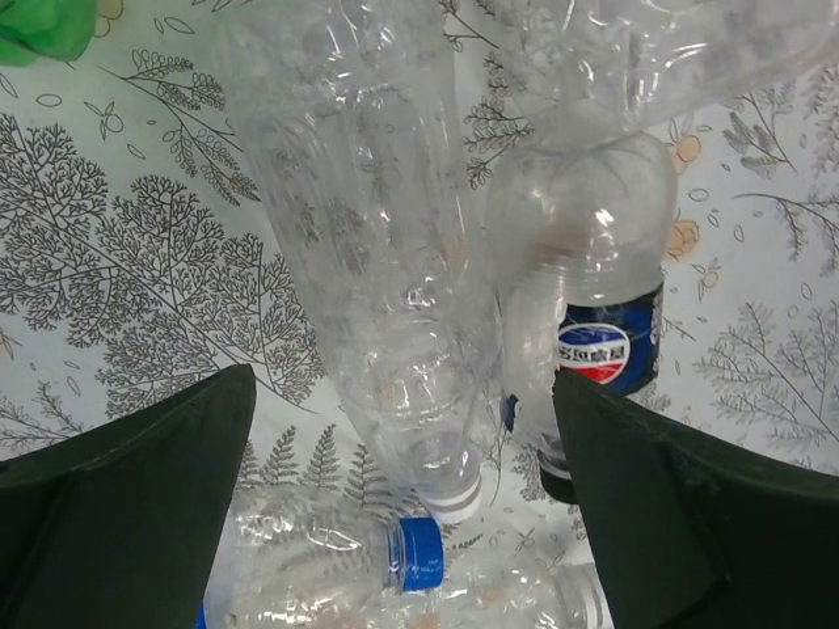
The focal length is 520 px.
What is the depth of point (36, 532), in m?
0.066
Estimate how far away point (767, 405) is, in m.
0.276
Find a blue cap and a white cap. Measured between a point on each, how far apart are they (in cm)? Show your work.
Blue cap: at (424, 540), depth ≈ 22.3 cm
White cap: at (450, 510), depth ≈ 22.5 cm
Difference across the image ≈ 1.7 cm
Depth difference = 22.5 - 22.3 = 0.2 cm
Straight-line distance = √(difference across the image² + depth difference²) = √(1.7² + 0.2²) = 1.7 cm
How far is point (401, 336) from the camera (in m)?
0.224
